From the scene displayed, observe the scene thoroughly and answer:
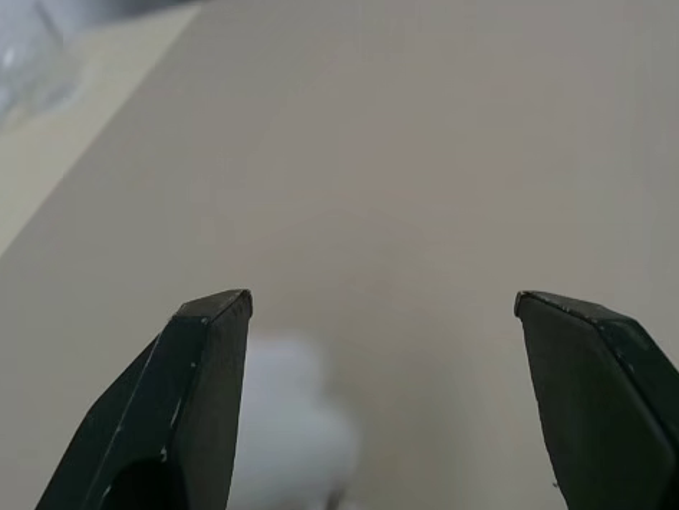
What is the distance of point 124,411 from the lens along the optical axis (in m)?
0.063

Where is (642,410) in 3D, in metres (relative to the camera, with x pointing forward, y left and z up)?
(0.063, -0.034, -0.018)

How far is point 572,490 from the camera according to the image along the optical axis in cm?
7.9

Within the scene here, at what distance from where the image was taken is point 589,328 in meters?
0.076

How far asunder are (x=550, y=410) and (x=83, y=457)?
0.220ft

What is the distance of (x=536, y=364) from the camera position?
0.096m

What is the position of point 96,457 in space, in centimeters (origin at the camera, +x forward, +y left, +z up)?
(6.0, 2.6, -2.2)

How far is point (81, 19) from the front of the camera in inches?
31.68

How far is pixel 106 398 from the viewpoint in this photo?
0.064 metres

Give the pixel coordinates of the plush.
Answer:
(292, 434)

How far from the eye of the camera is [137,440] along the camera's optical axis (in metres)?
0.060

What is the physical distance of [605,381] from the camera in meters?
0.071

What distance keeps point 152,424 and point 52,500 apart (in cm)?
1.2
